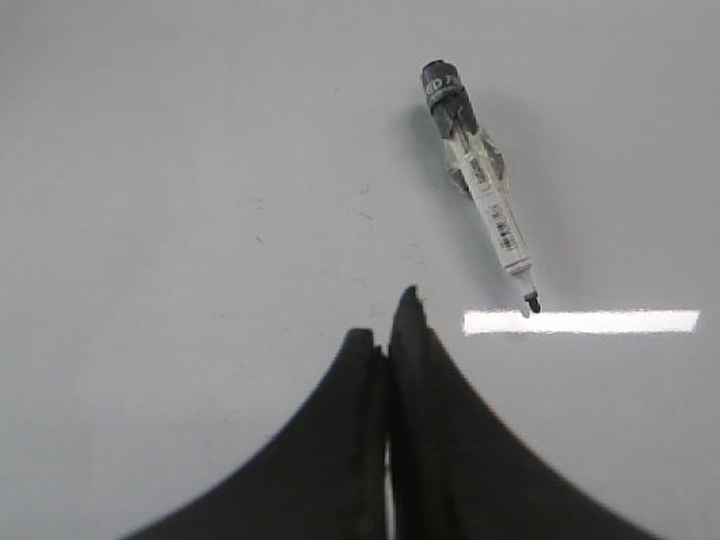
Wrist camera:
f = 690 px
Operator: Calculate the distance from the surface at (282, 445) to the surface at (143, 110). Answer in meters.
Robot: 0.344
Operator: Are the camera and the surface at (143, 110) separated by more than 0.2 m? (yes/no)
Robot: Yes
Operator: How far back from the lens is the surface at (507, 486)? Answer in meters.
Robot: 0.069
Operator: From the viewpoint of this shot, is the surface at (604, 362) under 0.7 m away? (yes/no)
Robot: Yes
Operator: Is the surface at (571, 491) or the surface at (501, 38) the nearer one?
Robot: surface at (571, 491)
Operator: The surface at (637, 216) further away than the surface at (282, 445)? (yes/no)
Robot: Yes
